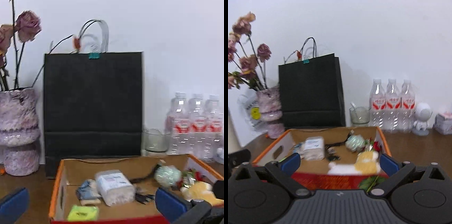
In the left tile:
The estimated width of the tissue pack at (115, 188) is 7.0 centimeters.
The tissue pack at (115, 188) lies at roughly 38.9 centimeters from the camera.
